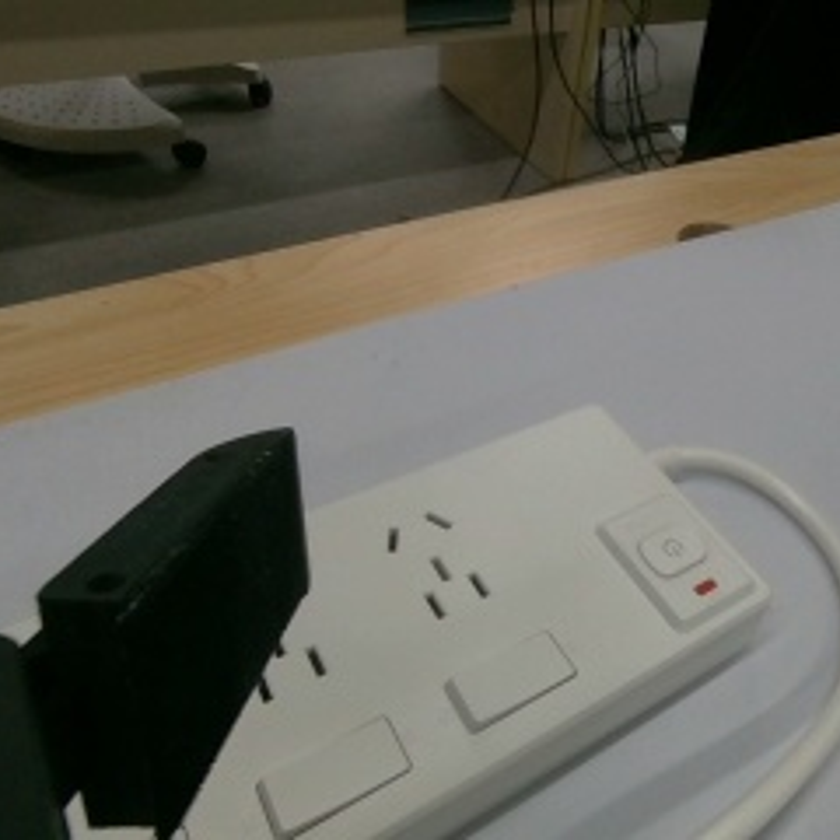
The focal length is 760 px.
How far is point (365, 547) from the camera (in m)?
0.203
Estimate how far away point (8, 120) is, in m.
1.485
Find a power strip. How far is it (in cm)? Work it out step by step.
Pixel: (533, 593)
Opposite edges: (348, 503), (524, 785)
Size in pixels = sqrt((524 - 348)^2 + (785 - 503)^2) = 332 px
Physical size: about 8.6 cm
Distance from the camera = focal length * physical size / size in pixels = 760 * 8.6 / 332 = 19.7 cm
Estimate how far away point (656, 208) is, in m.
0.442
